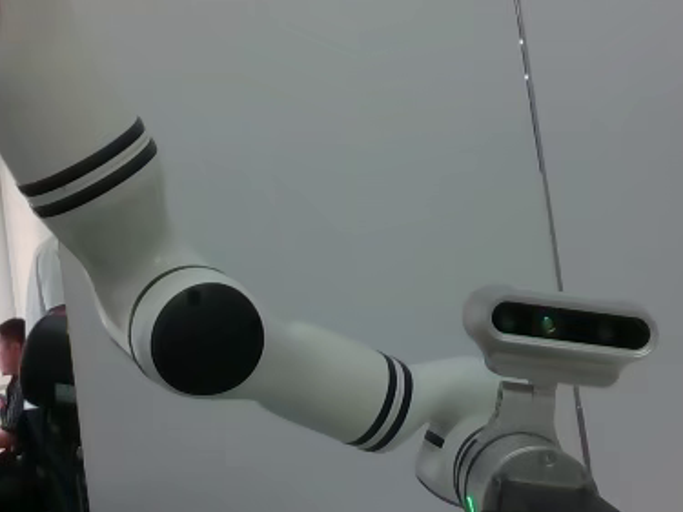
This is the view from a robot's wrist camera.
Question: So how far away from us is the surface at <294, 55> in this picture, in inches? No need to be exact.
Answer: approximately 34in

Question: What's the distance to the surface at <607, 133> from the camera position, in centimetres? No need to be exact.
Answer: approximately 85cm

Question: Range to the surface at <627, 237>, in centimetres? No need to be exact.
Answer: approximately 85cm

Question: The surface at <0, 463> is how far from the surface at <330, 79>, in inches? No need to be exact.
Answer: approximately 182in

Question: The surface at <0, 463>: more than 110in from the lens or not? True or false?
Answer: true

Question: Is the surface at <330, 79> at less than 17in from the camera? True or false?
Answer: false

